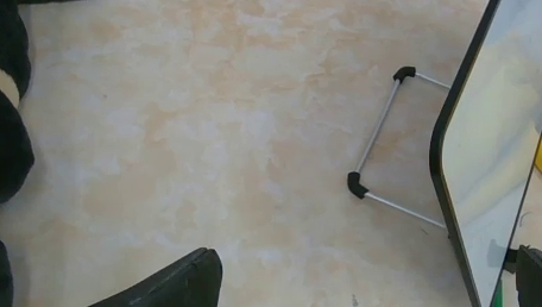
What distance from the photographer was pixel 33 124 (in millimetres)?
444

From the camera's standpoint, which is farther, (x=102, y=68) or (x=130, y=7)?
(x=130, y=7)

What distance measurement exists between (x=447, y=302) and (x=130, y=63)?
343 mm

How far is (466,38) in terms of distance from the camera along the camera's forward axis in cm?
56.2

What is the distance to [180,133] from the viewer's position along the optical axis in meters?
0.46

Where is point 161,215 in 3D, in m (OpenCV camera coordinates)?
(-0.082, 0.049, 0.414)

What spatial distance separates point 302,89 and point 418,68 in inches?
5.20

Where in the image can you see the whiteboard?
(502, 136)

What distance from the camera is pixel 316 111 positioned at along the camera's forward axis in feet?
1.59

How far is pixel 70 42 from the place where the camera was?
49.1cm

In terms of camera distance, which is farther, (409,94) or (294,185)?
(409,94)

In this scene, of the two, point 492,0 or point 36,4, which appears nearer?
point 492,0

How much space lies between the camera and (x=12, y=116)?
397 millimetres

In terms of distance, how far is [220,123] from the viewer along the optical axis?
1.527ft

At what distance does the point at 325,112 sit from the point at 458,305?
0.692 ft

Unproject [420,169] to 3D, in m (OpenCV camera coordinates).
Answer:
(0.139, 0.014, 0.464)

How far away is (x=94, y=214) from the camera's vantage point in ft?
1.34

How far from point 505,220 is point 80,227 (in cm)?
32.6
